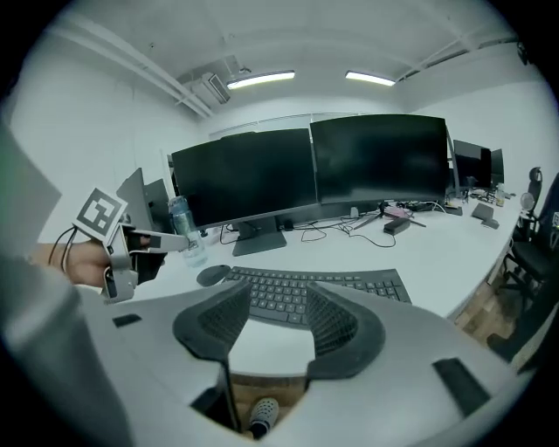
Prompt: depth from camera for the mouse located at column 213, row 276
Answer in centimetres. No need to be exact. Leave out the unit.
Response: 34

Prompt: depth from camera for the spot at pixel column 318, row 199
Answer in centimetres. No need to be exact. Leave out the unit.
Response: 53

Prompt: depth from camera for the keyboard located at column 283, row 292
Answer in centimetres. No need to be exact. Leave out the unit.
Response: 25

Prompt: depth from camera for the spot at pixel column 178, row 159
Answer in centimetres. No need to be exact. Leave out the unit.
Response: 40

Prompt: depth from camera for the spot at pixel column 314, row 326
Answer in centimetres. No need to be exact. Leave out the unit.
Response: 9

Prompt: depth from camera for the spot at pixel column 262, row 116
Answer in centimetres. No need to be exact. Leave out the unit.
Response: 245

